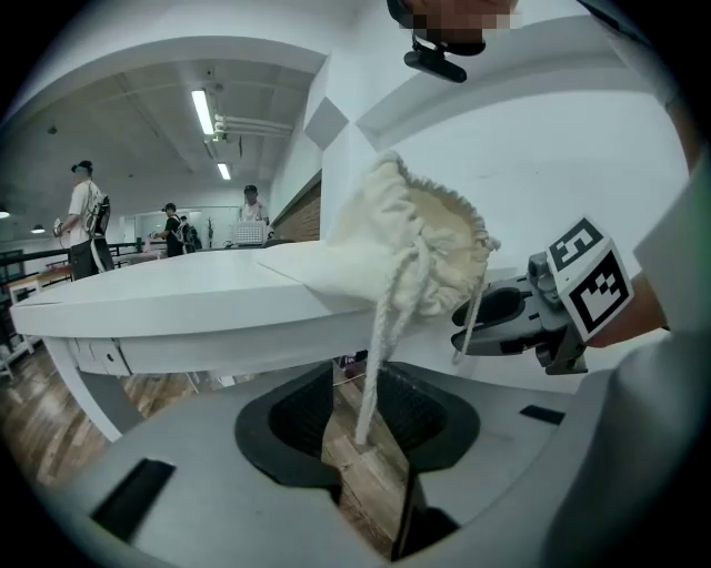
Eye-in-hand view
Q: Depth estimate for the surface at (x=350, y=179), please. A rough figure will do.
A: 78 cm
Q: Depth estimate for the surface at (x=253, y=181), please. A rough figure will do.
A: 458 cm
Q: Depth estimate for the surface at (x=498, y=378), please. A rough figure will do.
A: 41 cm
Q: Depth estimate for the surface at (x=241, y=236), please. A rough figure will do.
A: 152 cm
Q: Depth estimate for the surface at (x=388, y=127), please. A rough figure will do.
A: 73 cm
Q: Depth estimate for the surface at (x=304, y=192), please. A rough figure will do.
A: 193 cm
